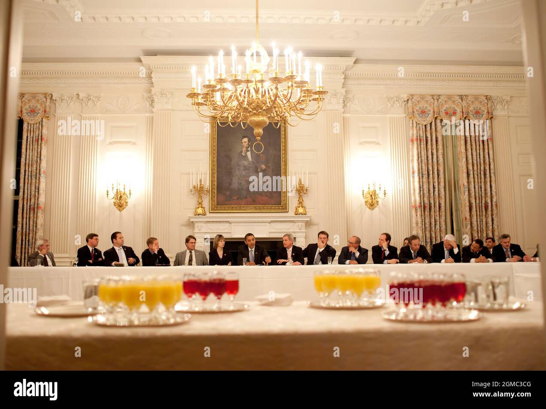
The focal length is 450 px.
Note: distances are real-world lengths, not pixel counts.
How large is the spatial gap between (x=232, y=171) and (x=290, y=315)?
24.1 ft

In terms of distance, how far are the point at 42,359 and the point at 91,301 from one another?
1.01ft

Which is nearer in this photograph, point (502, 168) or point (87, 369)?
point (87, 369)

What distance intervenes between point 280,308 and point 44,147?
8612 mm

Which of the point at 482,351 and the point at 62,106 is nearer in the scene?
the point at 482,351

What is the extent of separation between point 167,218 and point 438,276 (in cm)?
756

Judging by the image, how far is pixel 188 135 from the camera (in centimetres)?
885

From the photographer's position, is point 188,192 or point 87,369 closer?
point 87,369

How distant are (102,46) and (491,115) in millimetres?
7884

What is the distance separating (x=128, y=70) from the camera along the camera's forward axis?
29.5 feet

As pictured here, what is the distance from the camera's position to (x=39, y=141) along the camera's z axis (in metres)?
8.92

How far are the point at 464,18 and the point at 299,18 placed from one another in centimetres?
287

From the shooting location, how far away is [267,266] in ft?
15.7

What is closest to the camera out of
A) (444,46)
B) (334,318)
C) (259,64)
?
(334,318)

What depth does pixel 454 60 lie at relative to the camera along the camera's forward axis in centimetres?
921

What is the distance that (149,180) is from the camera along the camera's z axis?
28.9ft

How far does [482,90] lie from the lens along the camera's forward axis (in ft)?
30.9

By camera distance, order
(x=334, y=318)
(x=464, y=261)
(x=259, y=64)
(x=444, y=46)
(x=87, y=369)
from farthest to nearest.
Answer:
1. (x=444, y=46)
2. (x=464, y=261)
3. (x=259, y=64)
4. (x=334, y=318)
5. (x=87, y=369)

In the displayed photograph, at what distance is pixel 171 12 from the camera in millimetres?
7591

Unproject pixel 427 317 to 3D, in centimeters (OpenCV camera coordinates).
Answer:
(48, 35, 139)

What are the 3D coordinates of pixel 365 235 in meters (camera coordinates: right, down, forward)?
(1.83, 0.61, 8.88)

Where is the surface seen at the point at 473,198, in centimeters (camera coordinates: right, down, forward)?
(406, -12, 909)

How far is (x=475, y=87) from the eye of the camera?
30.9 ft
